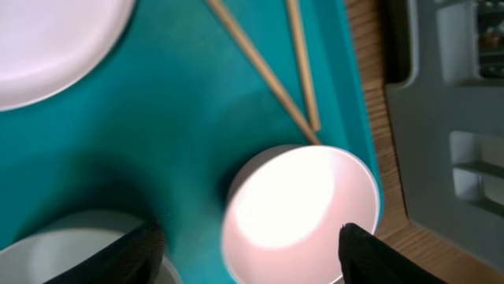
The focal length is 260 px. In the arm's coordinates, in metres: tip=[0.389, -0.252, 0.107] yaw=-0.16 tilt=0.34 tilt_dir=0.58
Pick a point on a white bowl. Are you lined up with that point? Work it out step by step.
White bowl: pixel (303, 190)
Where the gripper would land: (216, 154)
Error right in the picture ≈ 0.074 m
Error up in the picture ≈ -0.037 m
Picture right, in the arm's axes = (cos(yaw), sin(yaw)) = (cos(-0.16), sin(-0.16)) = (0.987, -0.159)
Picture up, in the arm's axes = (-sin(yaw), cos(yaw)) = (0.159, 0.987)
Move = error right * picture right + error up * picture up = 0.074 * (0.987, -0.159) + (-0.037) * (0.159, 0.987) = (0.067, -0.048) m
Goal = tip + move = (0.389, -0.252) + (0.067, -0.048) = (0.456, -0.300) m
Distance to move = sqrt(0.067^2 + (-0.048)^2) = 0.082 m
Lined up (within 0.02 m)? 0.082 >= 0.02, so no
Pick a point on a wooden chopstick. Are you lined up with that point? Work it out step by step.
Wooden chopstick: pixel (224, 14)
Where the gripper would land: (216, 154)
Error right in the picture ≈ 0.007 m
Error up in the picture ≈ 0.098 m
Picture right, in the arm's axes = (cos(yaw), sin(yaw)) = (cos(-0.16), sin(-0.16)) = (0.987, -0.159)
Picture up, in the arm's axes = (-sin(yaw), cos(yaw)) = (0.159, 0.987)
Move = error right * picture right + error up * picture up = 0.007 * (0.987, -0.159) + 0.098 * (0.159, 0.987) = (0.022, 0.096) m
Goal = tip + move = (0.389, -0.252) + (0.022, 0.096) = (0.411, -0.156) m
Distance to move = sqrt(0.022^2 + 0.096^2) = 0.098 m
Lined up (within 0.02 m)? 0.098 >= 0.02, so no
